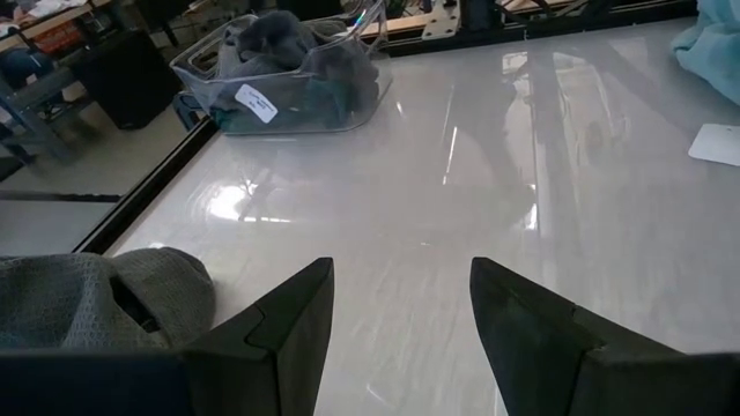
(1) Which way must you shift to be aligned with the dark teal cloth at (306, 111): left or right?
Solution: left
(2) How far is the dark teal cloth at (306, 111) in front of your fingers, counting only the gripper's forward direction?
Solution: approximately 37.2 centimetres
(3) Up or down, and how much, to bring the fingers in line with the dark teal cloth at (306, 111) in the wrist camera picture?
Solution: up by 1.5 centimetres
